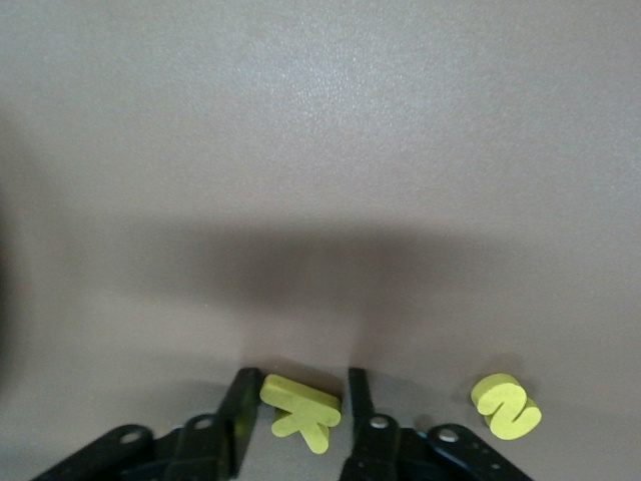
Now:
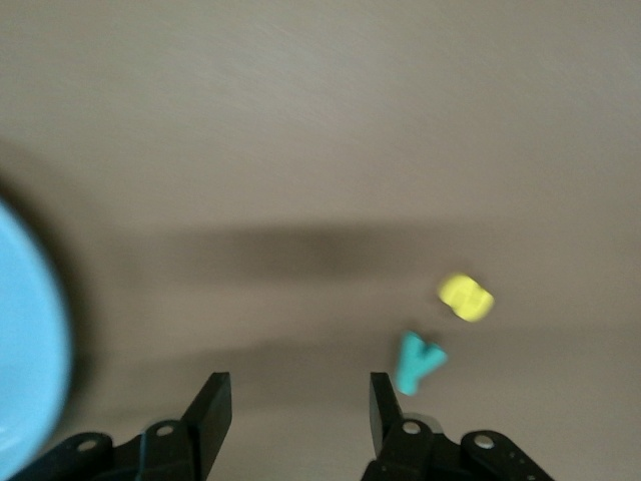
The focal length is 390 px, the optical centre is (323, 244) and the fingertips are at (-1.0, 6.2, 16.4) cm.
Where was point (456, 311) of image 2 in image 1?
[488, 422]
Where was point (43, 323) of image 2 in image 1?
out of view
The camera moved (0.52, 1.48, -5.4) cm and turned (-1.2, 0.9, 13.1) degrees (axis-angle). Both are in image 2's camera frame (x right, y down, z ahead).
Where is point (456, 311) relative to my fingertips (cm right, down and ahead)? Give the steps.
In image 1: (488, 422)
Lens distortion: small
Corrected for the turn = (488, 422) rotated by (1.2, -0.9, -13.1) degrees = (514, 371)
Parallax in y = 371 − 311 = 60 px
Pixels from centre = 371 − 244 = 127 px
Depth = (focal length × move down − pixels from centre × move ahead) ÷ parallax = (390 × 1.48 − 127 × (-5.4)) ÷ 60 = (577.2 − (-685.8)) ÷ 60 = 1263 ÷ 60 = 21.1 cm
Right of the camera = (x − centre x) × depth ÷ focal length = (456 − 323) × 21.1 ÷ 390 = 7.2 cm
Down from the camera = (y − centre y) × depth ÷ focal length = (311 − 244) × 21.1 ÷ 390 = 3.6 cm
Offset = (right, down, depth) − fingertips = (7.2, 3.6, 21.1) − (-1.0, 6.2, 16.4) = (8.2, -2.6, 4.7) cm
Would the fingertips close on that exact spot? no
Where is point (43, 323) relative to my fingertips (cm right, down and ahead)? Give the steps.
In image 1: out of view, so can't triangulate
Estimated depth ≈ 17.6 cm
Right of the camera ≈ -12.8 cm
Down from the camera ≈ 3.6 cm
Offset = (right, down, depth) − fingertips = (-12.8, 3.6, 17.6) − (-1.0, 6.2, 16.4) = (-11.8, -2.6, 1.2) cm
Would the fingertips close on that exact spot? no
